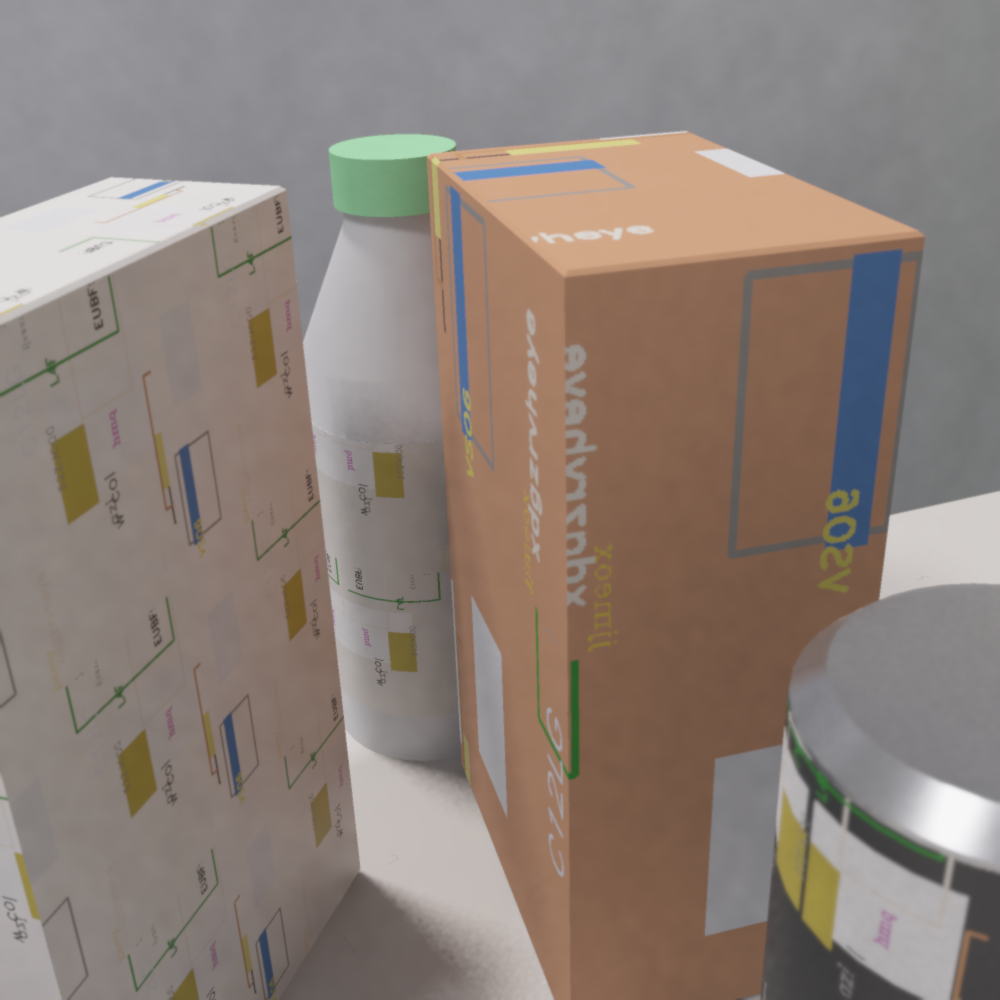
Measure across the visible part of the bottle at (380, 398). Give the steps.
True size ≈ 16.5 cm
Edge pixels: (378, 136), (383, 754)
Size in pixels = √((383 - 378)² + (754 - 136)²) = 618 px
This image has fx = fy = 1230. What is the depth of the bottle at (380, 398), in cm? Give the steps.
Distance = focal length × true size / size in pixels = 1230 × 16.5 / 618 = 32.8 cm
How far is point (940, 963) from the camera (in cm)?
12.9
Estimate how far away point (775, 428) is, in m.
0.204
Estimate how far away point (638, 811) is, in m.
0.233
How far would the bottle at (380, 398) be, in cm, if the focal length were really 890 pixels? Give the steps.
Distance = focal length × true size / size in pixels = 890 × 16.5 / 618 = 23.8 cm
